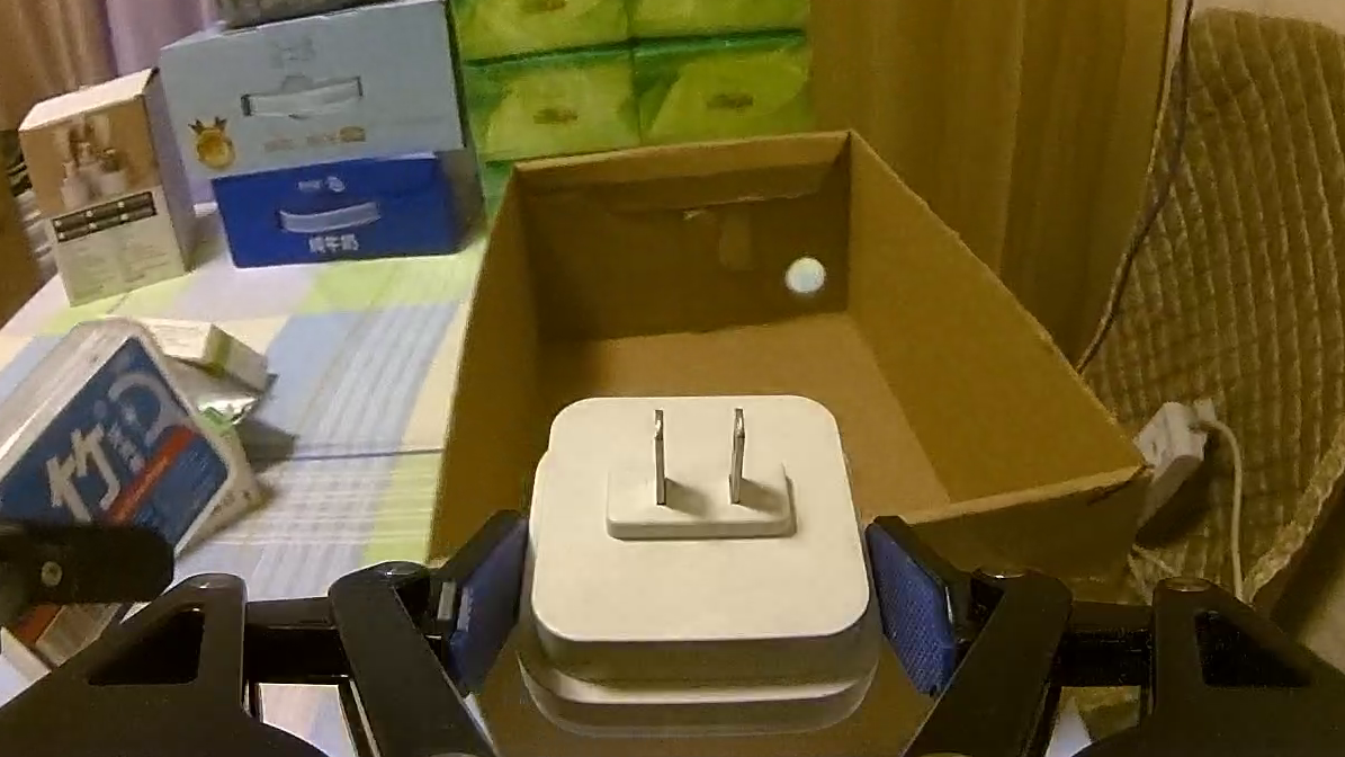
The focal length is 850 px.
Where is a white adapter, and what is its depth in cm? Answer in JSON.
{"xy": [697, 585], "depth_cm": 11.8}
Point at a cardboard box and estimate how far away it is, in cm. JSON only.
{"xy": [359, 81], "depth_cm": 61.7}
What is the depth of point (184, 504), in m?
0.177
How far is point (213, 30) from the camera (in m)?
0.621
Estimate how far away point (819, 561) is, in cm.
11.8
